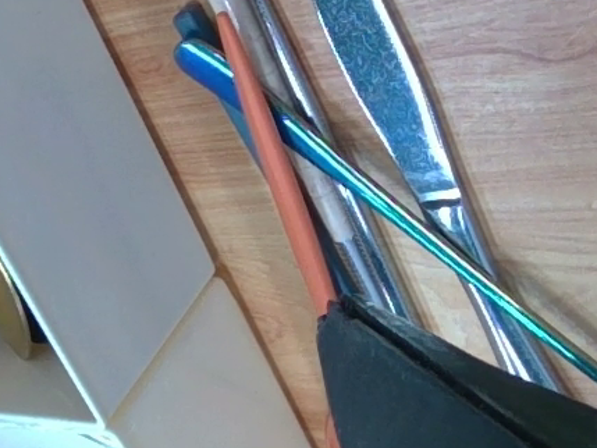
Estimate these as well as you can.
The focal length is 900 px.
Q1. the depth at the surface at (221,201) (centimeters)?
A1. 27.5 centimeters from the camera.

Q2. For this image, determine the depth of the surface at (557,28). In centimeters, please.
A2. Depth: 21.0 centimeters.

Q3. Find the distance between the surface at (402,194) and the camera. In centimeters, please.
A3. It's 24.9 centimeters away.

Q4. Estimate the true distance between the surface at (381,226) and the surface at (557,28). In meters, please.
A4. Approximately 0.073 meters.

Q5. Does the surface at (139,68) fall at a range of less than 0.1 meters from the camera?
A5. no

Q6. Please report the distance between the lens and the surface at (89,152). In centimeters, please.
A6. Depth: 24.0 centimeters.

